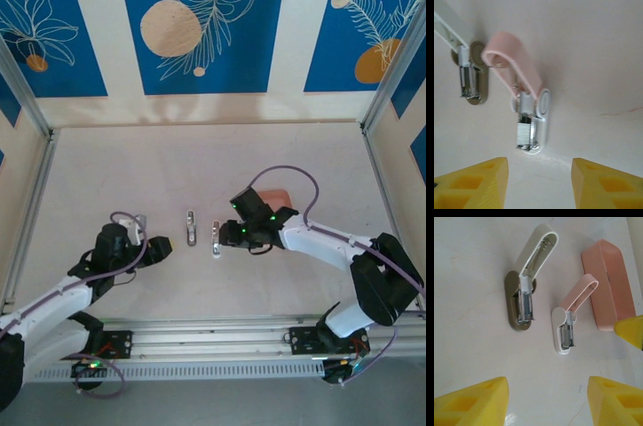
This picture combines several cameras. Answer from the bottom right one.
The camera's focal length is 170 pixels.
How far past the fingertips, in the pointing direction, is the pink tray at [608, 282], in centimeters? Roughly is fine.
About 24 cm.

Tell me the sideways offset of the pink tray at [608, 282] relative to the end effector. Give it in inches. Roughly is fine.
4 in to the right.

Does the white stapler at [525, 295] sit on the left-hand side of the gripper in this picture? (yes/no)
Yes.

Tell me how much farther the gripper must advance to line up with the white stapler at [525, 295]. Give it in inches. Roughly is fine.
About 4 in.

